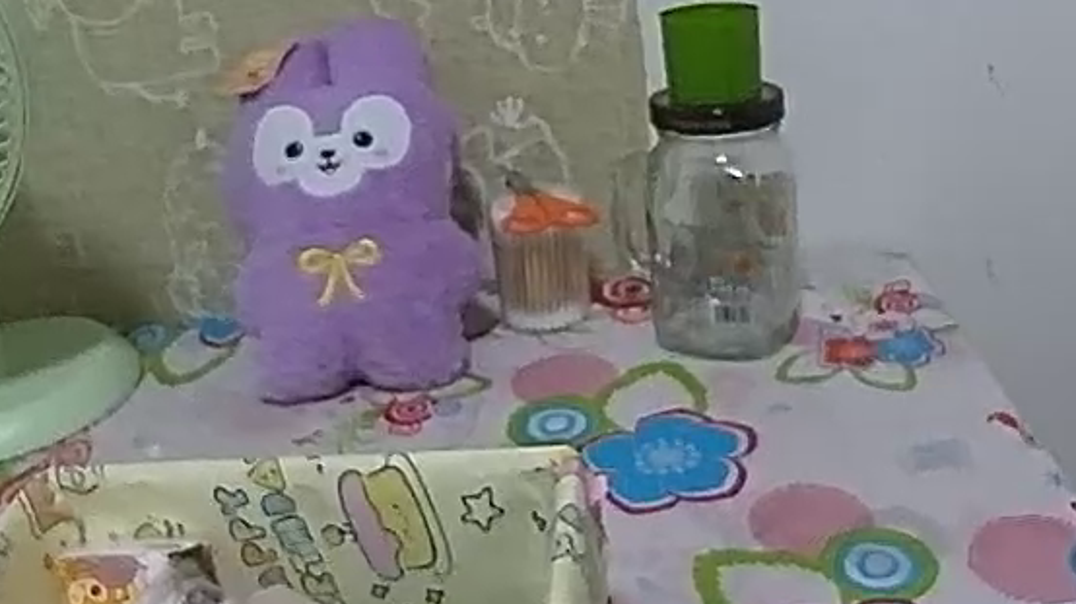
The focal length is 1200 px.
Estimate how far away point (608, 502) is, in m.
0.531
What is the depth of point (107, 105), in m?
0.734
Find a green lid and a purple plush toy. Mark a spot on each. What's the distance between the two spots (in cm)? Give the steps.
Green lid: at (707, 45), depth ≈ 59.1 cm
Purple plush toy: at (362, 265), depth ≈ 63.7 cm
Offset in the image plane ≈ 21.1 cm
Depth offset = 63.7 - 59.1 = 4.6 cm
Total distance = √(offset in the image plane² + depth offset²) = √(21.1² + 4.6²) = 21.6 cm
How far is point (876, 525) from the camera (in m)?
0.489
